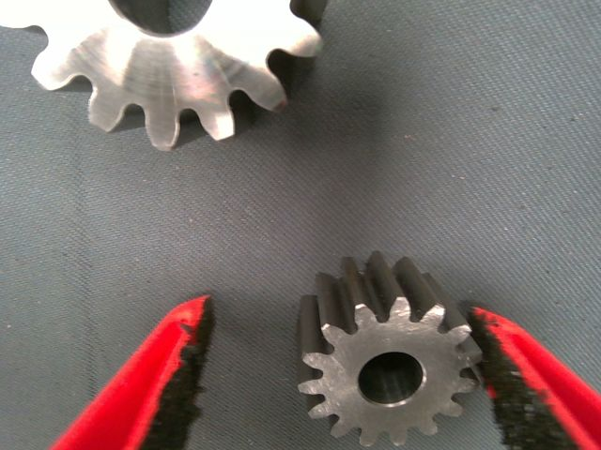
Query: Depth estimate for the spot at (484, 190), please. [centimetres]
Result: 9.6 centimetres.
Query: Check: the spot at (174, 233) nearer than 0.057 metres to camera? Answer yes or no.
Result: No.
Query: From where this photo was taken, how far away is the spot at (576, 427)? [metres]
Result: 0.060 metres.
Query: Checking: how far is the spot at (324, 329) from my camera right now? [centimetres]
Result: 7.9 centimetres.
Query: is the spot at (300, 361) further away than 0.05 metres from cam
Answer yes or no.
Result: Yes.
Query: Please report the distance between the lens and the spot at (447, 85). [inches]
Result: 3.5 inches.
